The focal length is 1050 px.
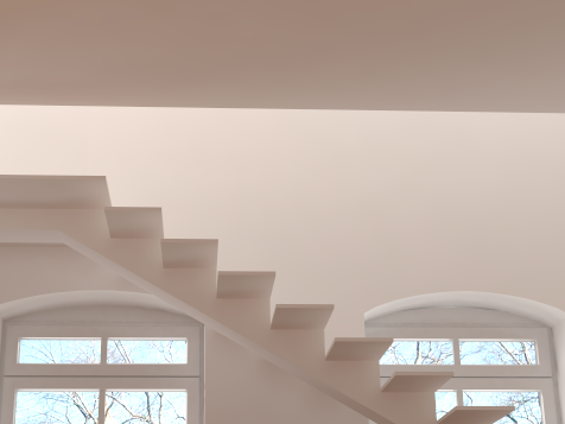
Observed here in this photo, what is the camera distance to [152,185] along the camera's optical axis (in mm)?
6770

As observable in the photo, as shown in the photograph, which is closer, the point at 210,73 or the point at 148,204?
the point at 210,73

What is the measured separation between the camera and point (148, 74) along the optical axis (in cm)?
528

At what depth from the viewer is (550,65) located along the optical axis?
17.4 ft

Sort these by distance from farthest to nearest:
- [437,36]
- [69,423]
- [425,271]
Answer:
[69,423] → [425,271] → [437,36]

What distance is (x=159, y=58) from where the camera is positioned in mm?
5139

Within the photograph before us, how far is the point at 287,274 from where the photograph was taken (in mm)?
6629

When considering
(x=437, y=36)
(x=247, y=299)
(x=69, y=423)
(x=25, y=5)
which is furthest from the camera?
(x=69, y=423)

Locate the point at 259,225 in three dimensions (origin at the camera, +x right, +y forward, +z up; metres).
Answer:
(-0.15, 6.73, -0.08)

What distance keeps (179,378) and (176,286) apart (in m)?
1.05

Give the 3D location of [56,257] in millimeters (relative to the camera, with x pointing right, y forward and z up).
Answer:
(-1417, 6554, -283)

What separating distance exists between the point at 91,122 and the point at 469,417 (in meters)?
3.11

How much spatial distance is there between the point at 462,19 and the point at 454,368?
275cm

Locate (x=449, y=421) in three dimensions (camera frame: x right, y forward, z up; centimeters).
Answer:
(89, 559, -111)

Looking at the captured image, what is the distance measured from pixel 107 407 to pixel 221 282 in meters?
3.21

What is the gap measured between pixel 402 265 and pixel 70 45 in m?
2.71

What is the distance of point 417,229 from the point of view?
680cm

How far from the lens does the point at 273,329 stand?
19.1 feet

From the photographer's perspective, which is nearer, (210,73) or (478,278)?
(210,73)

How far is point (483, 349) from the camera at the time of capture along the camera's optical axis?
8731mm

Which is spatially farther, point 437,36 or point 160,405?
point 160,405

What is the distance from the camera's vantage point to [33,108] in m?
6.90

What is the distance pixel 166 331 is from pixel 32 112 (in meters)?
1.69
